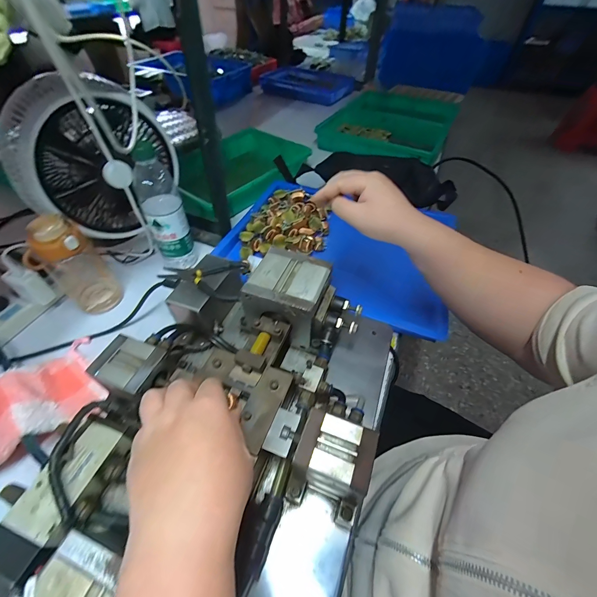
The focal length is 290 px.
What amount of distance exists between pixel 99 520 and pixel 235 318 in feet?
0.847

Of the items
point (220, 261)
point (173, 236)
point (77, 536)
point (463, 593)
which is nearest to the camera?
point (463, 593)

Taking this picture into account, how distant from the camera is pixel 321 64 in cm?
138.2

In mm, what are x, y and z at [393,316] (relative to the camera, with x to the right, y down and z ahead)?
(170, 32, 522)

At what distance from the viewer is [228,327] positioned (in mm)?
435

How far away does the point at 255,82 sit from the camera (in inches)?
55.53

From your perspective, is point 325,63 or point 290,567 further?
point 325,63

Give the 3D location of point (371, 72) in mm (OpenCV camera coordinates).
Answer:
(301, -927, 1204)

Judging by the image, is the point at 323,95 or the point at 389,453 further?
the point at 323,95

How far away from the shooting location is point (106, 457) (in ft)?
0.958

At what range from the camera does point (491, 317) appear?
36.2 centimetres

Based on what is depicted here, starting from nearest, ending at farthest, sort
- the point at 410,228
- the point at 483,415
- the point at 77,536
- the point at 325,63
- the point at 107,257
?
the point at 77,536
the point at 410,228
the point at 107,257
the point at 483,415
the point at 325,63

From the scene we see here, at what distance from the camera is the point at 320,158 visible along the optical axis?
944 mm

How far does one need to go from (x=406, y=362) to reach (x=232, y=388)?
1057 mm

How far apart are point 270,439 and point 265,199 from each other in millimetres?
559

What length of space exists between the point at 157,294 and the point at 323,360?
33.0 cm

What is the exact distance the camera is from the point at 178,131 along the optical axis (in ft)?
2.625

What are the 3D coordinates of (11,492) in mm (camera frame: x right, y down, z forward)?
(-279, 189, 286)

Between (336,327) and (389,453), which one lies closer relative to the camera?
(336,327)

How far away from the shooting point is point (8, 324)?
461 mm

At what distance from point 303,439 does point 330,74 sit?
1.537m

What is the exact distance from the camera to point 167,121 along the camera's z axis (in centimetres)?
81.2

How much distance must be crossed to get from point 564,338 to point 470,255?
4.71 inches
